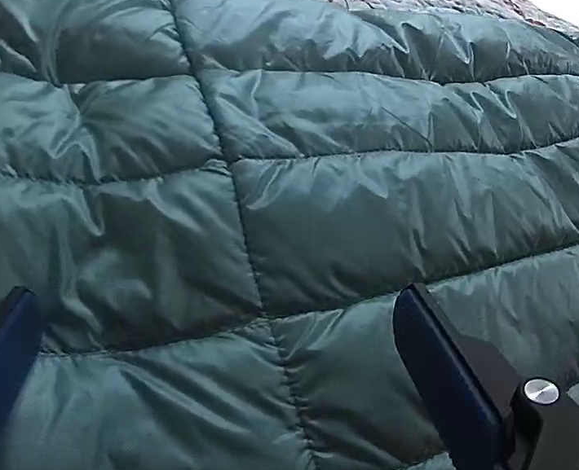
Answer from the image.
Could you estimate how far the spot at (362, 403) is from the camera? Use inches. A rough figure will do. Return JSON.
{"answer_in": 5}
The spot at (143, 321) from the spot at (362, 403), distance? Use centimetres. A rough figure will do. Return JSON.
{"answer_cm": 7}
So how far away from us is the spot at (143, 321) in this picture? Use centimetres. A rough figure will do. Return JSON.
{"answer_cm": 13}
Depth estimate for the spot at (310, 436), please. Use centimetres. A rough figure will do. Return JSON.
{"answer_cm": 13}
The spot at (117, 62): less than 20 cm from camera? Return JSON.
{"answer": true}
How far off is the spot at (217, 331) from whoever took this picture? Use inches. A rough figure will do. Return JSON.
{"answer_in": 5}
